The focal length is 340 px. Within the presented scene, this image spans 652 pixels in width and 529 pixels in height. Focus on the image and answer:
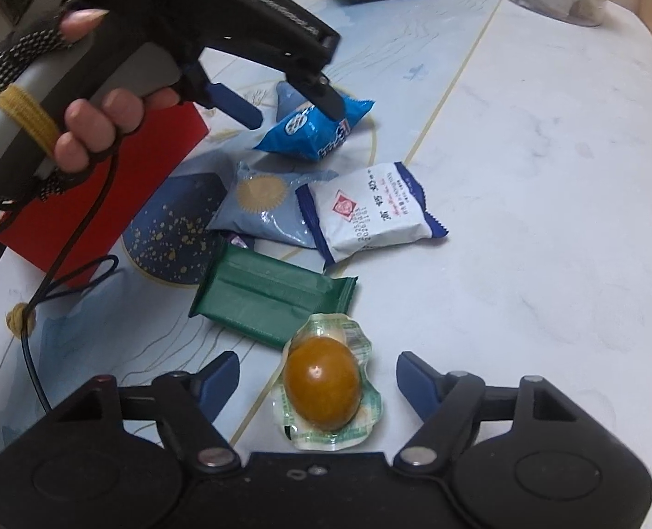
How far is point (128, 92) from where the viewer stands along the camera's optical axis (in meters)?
0.133

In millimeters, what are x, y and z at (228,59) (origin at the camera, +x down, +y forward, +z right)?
(-287, 402, -133)

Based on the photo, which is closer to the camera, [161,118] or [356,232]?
[356,232]

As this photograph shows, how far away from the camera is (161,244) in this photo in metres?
0.254

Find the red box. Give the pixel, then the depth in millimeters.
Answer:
(135,176), 264 millimeters

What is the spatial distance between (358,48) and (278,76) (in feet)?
0.326

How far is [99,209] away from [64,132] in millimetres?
146

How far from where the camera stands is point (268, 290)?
0.189 meters

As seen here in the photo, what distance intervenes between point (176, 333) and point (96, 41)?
0.599 ft

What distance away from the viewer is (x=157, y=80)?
0.477 ft

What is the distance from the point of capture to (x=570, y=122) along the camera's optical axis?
0.742 feet

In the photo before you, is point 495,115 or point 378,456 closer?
point 378,456

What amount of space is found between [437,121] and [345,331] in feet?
0.653

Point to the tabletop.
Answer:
(532, 194)

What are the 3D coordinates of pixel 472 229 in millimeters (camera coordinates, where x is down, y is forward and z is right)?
(-22, 200, 92)

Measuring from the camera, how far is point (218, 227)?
0.233 metres

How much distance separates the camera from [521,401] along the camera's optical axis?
0.072 metres

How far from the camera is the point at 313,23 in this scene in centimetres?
12.9

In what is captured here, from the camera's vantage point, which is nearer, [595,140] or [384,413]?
[384,413]
